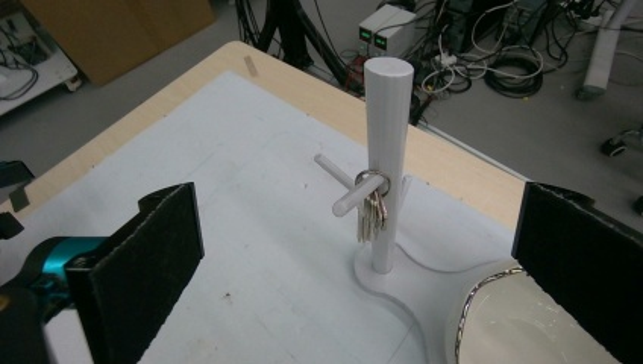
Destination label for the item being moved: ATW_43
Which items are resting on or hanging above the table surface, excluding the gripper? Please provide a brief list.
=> Pegged stand, keys, bowl, cable
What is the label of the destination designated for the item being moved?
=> The designated destination label is ATW_43.
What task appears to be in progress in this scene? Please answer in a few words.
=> Handling keys on a stand
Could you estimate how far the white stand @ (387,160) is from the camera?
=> 0.171 metres
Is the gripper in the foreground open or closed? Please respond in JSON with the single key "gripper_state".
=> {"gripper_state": "open"}
